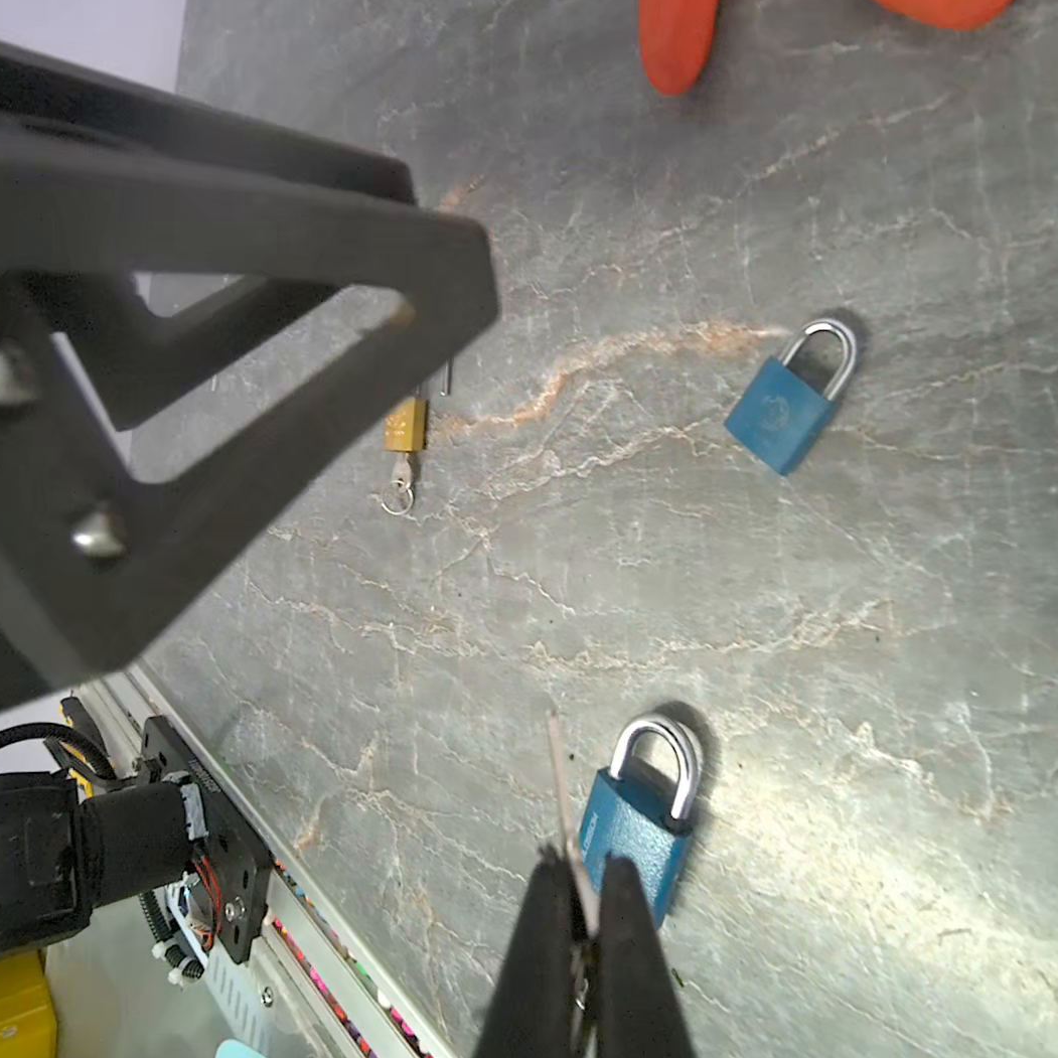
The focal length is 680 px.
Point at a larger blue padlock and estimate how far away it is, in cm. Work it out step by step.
Pixel: (778, 416)
Edge pixels: (762, 365), (831, 412)
Apparent size = √((831 - 762)² + (412 - 365)²) = 83 px
Actual size ≈ 2.4 cm
Depth = focal length × actual size / apparent size = 680 × 2.4 / 83 = 19.7 cm
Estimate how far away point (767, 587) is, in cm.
21.1
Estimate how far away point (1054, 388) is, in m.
0.165
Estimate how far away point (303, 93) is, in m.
0.423
